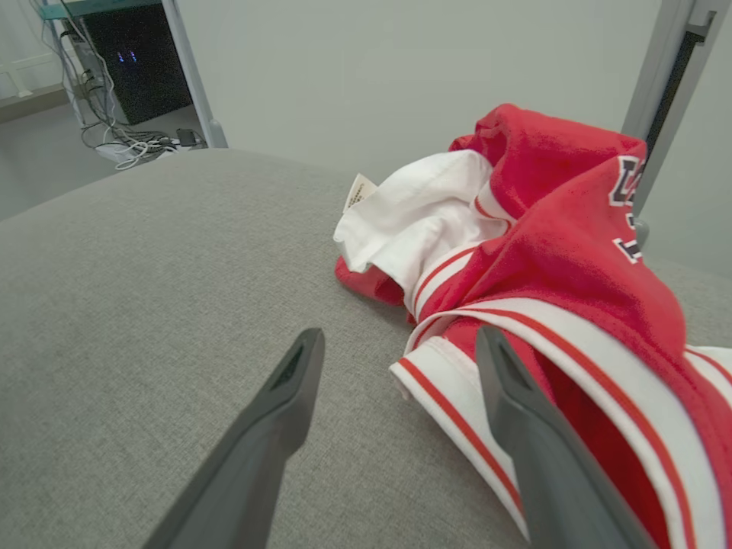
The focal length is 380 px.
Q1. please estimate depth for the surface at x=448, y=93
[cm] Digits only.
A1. 64.7

